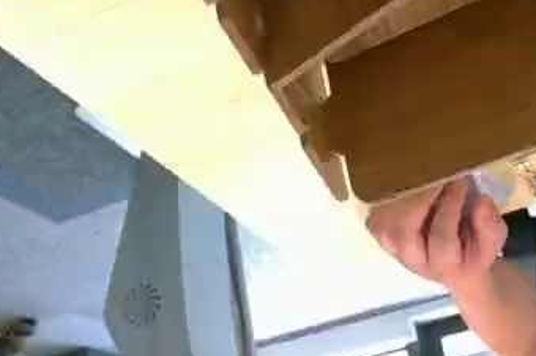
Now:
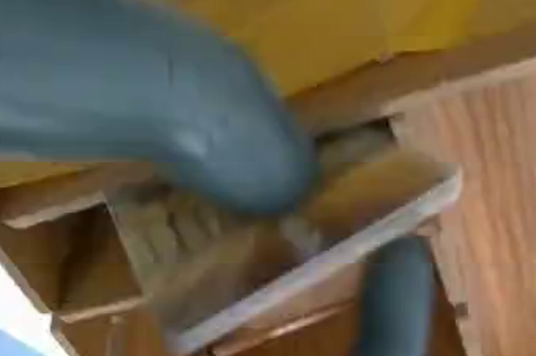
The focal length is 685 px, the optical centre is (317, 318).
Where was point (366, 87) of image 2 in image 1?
out of view
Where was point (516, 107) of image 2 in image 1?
out of view
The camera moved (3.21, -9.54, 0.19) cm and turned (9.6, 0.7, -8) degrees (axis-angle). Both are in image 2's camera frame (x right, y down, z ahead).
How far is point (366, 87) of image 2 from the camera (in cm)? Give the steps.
Same point in image 1: out of view, so can't triangulate
Estimated depth ≈ 13.0 cm
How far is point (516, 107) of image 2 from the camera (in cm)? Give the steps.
Same point in image 1: out of view, so can't triangulate
Estimated depth ≈ 17.3 cm
